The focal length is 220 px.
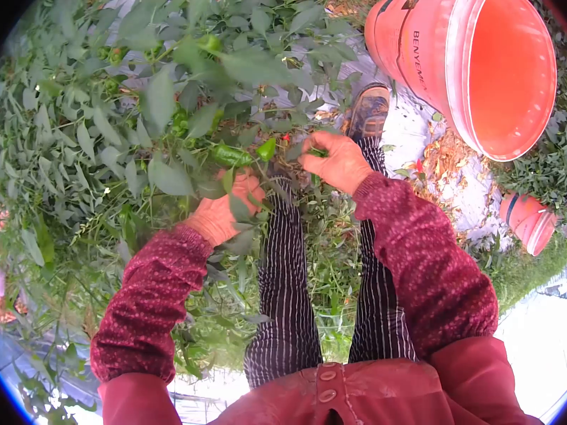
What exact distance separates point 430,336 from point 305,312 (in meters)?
0.30

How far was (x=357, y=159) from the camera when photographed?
27.4cm

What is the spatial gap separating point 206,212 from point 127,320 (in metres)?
0.18

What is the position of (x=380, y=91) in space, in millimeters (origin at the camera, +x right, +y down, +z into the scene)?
(208, -264, 387)

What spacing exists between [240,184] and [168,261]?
14.5 centimetres

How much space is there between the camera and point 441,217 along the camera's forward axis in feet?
0.72

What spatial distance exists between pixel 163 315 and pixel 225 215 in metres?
0.16

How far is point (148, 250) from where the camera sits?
23.3 cm

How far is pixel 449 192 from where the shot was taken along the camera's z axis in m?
0.68

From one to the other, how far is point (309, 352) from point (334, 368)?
0.24 meters

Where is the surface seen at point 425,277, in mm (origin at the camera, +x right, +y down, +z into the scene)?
(160, 74, 202)

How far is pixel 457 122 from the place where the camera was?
0.670 feet

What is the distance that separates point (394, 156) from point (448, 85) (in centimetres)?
43.7

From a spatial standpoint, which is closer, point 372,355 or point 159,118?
point 159,118

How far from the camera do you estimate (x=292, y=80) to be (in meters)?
0.35

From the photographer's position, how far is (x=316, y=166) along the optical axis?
0.963 ft

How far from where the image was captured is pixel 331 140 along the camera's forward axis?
0.29 metres

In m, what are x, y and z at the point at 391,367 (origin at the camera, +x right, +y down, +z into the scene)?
(0.105, 0.152, 0.155)

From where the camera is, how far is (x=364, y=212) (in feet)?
0.82
